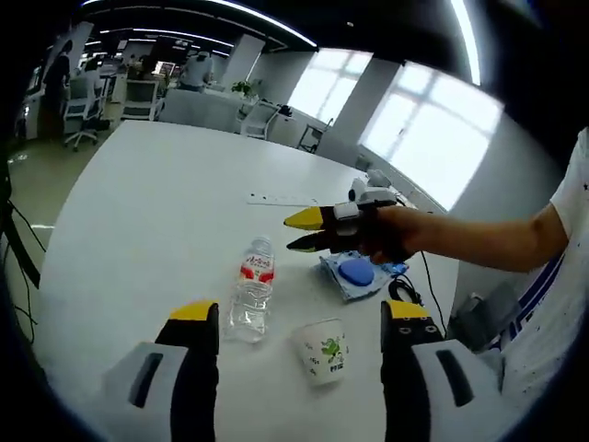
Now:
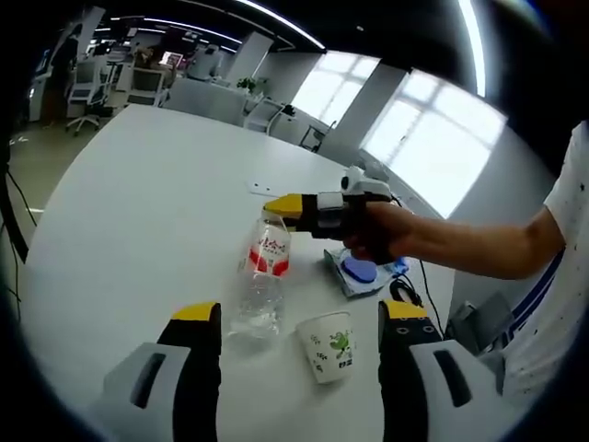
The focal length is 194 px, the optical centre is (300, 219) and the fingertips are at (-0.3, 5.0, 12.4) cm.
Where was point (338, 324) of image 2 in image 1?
[329, 331]
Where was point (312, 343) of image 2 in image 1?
[305, 349]
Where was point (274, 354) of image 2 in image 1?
[271, 358]
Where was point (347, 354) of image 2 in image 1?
[338, 358]
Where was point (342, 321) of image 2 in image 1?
[334, 328]
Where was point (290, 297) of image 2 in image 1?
[286, 305]
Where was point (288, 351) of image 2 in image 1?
[284, 354]
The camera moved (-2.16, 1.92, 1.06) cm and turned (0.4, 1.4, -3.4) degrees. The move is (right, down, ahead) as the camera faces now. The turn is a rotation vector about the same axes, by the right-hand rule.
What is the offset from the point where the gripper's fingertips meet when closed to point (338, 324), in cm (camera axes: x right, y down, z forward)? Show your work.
Match in image 1: (329, 331)
Lens distortion: too large to triangulate
Depth by eye: about 19.7 cm
Right of the camera: about 4.4 cm
Down from the camera: about 12.1 cm
From the fingertips = (right, down, depth) - fingertips = (4.4, 12.1, 19.7) - (-0.3, 5.0, 12.4) = (4.7, 7.1, 7.3) cm
Between the fingers? no
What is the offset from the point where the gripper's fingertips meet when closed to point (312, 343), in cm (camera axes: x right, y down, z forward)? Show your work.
Match in image 1: (305, 349)
Lens distortion: too large to triangulate
Depth by eye: about 18.7 cm
Right of the camera: about 1.4 cm
Down from the camera: about 14.1 cm
From the fingertips = (right, down, depth) - fingertips = (1.4, 14.1, 18.7) - (-0.3, 5.0, 12.4) = (1.7, 9.1, 6.3) cm
Between the fingers? no
